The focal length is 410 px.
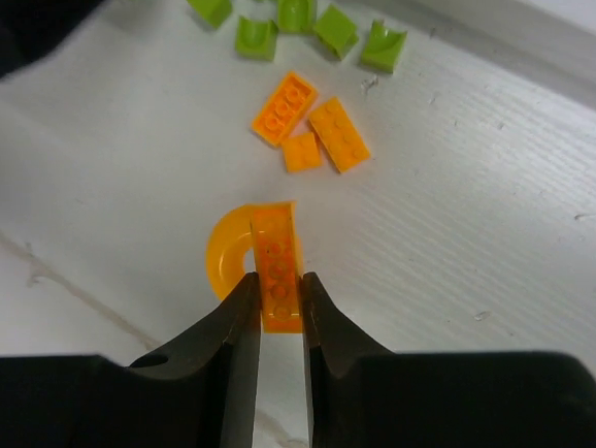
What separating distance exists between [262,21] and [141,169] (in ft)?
0.322

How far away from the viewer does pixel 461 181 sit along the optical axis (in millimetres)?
186

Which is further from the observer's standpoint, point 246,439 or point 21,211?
point 21,211

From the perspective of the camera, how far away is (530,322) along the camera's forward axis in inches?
7.34

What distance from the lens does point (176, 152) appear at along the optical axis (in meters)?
0.213

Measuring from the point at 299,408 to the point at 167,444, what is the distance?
0.594 ft

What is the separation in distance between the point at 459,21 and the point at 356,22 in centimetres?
4.5

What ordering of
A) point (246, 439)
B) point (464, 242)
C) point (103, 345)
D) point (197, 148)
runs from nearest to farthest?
point (246, 439), point (464, 242), point (197, 148), point (103, 345)

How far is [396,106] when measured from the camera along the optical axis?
0.618 ft

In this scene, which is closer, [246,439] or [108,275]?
[246,439]

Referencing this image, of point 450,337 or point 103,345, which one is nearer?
point 450,337

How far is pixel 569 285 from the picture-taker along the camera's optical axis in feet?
0.594

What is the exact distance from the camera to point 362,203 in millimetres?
197

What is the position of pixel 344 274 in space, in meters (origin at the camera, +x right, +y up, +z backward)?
(0.023, -0.025, -0.202)

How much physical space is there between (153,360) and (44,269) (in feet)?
0.674

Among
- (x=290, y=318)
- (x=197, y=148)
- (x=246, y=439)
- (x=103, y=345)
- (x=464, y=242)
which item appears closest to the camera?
(x=246, y=439)

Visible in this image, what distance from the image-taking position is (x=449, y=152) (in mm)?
186

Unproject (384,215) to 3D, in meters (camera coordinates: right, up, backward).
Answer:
(0.041, 0.004, -0.195)

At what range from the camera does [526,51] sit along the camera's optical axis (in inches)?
6.79

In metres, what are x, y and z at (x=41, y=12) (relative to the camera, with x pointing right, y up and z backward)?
(-0.085, 0.070, -0.135)

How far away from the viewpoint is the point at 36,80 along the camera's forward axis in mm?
226

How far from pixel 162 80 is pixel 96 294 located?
0.414ft

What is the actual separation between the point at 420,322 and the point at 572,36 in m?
0.133
